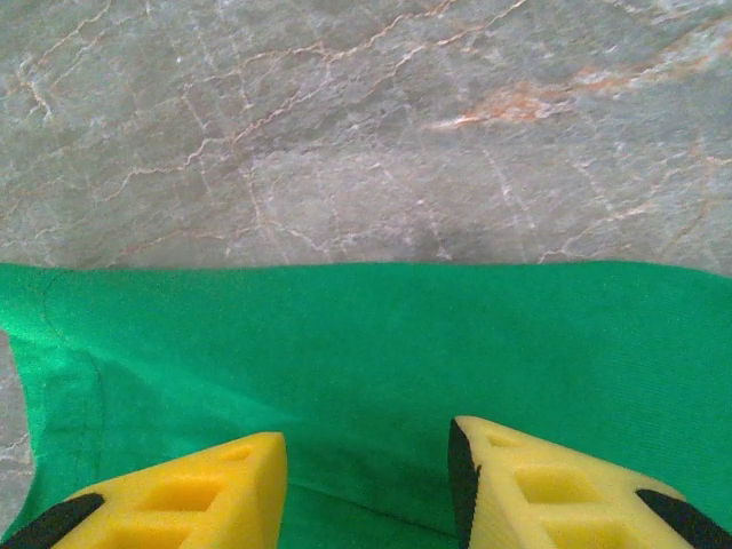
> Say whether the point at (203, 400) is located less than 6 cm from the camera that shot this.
no
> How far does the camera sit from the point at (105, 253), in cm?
14.7 cm
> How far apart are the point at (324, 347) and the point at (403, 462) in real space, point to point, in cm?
3.7 cm
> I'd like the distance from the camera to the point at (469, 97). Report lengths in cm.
12.7 cm
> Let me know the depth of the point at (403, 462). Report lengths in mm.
116 mm
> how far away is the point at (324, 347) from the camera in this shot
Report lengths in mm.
125 mm
